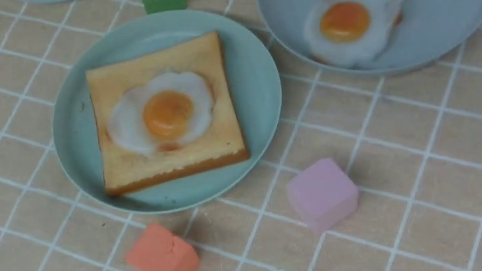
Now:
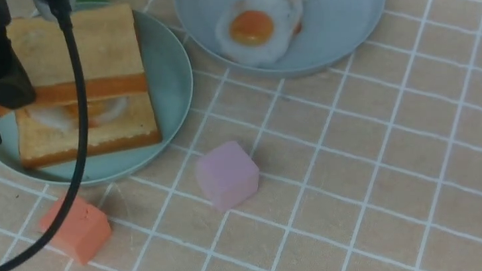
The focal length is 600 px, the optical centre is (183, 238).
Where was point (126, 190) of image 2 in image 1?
[214, 213]
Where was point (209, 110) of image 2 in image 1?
[300, 119]
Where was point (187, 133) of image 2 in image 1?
[277, 146]
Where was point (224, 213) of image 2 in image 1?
[320, 235]
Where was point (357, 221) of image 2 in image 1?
[475, 240]
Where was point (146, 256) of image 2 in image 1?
out of view
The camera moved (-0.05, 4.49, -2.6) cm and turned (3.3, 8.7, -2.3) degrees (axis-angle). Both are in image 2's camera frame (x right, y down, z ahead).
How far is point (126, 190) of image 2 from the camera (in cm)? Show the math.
Match in image 1: (214, 213)
Lens distortion: small
With the camera's turn undone = (214, 213) rotated by (-3.3, -8.7, 2.3) degrees = (123, 247)
Parallax in y = 247 − 190 = 57 px
Pixels from centre = 247 − 238 = 9 px
Depth = (focal length × move down − pixels from centre × move ahead) / parallax = (600 × 4.49 − 9 × (-2.6)) / 57 = (2694 − (-23.4)) / 57 = 2717.4 / 57 = 47.7 cm
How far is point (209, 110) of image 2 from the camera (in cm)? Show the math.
Match in image 1: (300, 119)
Lens distortion: small
With the camera's turn undone = (300, 119) rotated by (-3.3, -8.7, 2.3) degrees = (211, 159)
Parallax in y = 159 − 110 = 49 px
Pixels from centre = 159 − 238 = -79 px
Depth = (focal length × move down − pixels from centre × move ahead) / parallax = (600 × 4.49 − (-79) × (-2.6)) / 49 = (2694 − 205.4) / 49 = 2488.6 / 49 = 50.8 cm
